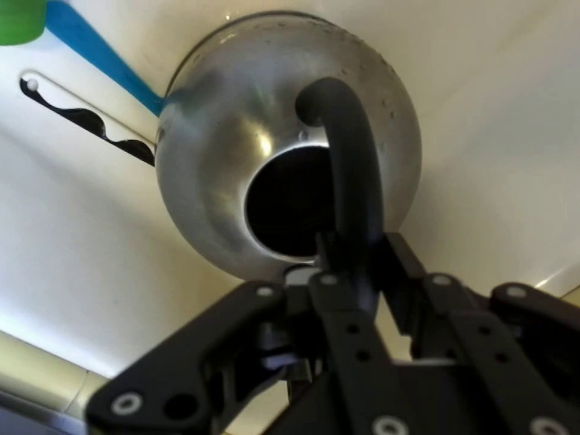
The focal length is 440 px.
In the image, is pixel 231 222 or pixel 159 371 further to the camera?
pixel 231 222

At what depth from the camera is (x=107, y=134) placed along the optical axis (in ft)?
1.13

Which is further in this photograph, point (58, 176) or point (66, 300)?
point (58, 176)

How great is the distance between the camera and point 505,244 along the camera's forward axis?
1.041 feet

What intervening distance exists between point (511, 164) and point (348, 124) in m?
0.22

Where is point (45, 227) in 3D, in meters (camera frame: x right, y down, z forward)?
(-0.167, 0.007, 0.296)

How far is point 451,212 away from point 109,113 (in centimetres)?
27.9

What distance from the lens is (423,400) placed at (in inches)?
3.40

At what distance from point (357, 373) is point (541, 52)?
367 mm

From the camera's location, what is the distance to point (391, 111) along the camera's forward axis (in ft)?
0.82

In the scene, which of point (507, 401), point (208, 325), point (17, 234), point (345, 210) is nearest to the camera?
point (507, 401)

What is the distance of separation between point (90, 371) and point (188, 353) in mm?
219

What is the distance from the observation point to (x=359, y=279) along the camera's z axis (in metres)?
0.16

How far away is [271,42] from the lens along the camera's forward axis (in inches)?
9.34

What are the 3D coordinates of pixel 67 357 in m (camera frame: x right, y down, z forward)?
(-0.136, 0.086, 0.268)

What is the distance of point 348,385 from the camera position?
7.9 cm

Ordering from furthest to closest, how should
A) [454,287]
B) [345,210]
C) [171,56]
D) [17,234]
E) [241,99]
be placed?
[171,56] → [17,234] → [241,99] → [345,210] → [454,287]

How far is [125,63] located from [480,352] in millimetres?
315

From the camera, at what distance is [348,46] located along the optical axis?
24.8 centimetres

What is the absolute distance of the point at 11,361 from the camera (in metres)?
0.24

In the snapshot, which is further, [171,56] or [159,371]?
[171,56]

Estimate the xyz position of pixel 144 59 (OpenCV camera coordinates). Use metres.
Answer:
(-0.108, -0.117, 0.324)

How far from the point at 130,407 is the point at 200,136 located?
0.17 meters
